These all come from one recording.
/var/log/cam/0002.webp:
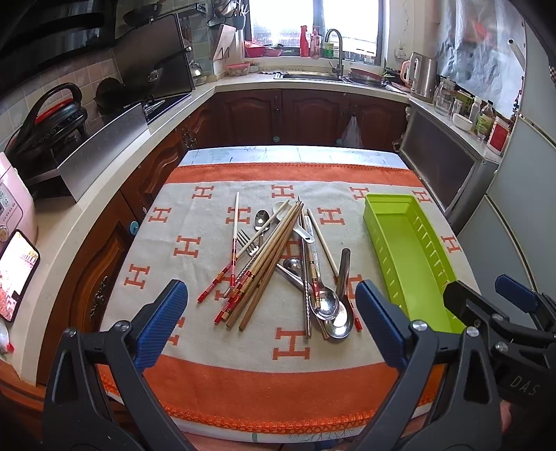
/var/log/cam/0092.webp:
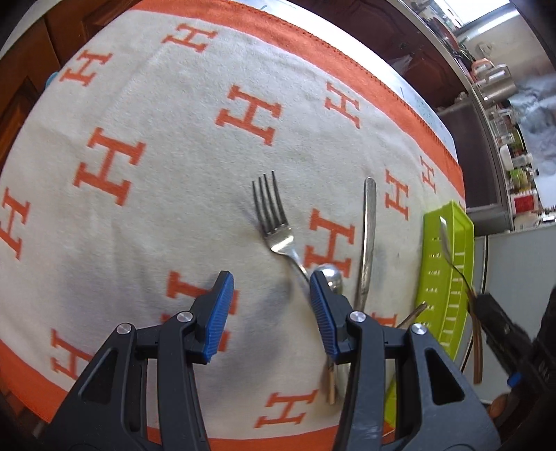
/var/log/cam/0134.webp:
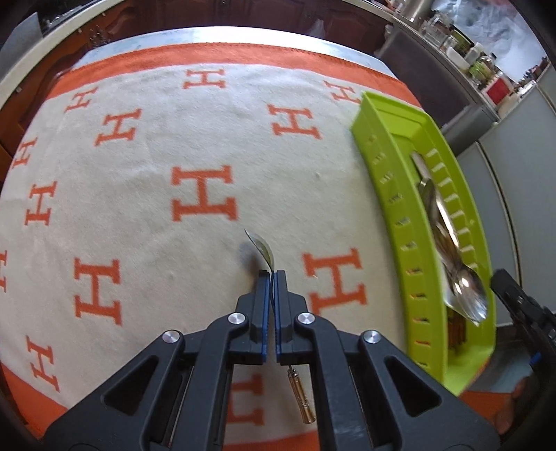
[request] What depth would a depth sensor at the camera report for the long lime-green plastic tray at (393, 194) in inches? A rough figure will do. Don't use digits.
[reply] Six inches
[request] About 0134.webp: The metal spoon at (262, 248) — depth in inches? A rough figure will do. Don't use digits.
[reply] Five inches
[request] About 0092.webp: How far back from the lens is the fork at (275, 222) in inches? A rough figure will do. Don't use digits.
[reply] Six inches
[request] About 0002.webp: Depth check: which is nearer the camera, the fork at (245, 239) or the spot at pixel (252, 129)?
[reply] The fork at (245, 239)
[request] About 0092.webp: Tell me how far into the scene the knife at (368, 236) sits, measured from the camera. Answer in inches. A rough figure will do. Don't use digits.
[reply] Seven inches
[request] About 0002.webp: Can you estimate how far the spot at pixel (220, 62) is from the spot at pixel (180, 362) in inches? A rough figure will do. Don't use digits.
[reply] Fifty-seven inches
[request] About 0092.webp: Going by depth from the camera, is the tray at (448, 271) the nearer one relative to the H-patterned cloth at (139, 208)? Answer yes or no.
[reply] No
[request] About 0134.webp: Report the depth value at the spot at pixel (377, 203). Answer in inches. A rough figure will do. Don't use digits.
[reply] Seven inches
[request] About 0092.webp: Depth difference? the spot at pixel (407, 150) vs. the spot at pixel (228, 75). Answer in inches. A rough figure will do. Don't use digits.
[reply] Three inches
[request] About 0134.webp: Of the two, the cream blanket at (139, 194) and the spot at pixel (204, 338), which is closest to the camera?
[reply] The spot at pixel (204, 338)
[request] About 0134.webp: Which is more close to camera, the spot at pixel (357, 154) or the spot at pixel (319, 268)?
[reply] The spot at pixel (319, 268)
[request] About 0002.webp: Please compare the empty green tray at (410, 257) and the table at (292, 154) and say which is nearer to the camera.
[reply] The empty green tray
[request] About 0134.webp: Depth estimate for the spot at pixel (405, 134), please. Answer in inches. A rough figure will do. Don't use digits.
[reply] Nine inches
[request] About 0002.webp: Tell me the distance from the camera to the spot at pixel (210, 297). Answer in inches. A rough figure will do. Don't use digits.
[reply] Eleven inches
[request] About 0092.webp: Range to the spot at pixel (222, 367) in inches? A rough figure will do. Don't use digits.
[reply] Five inches
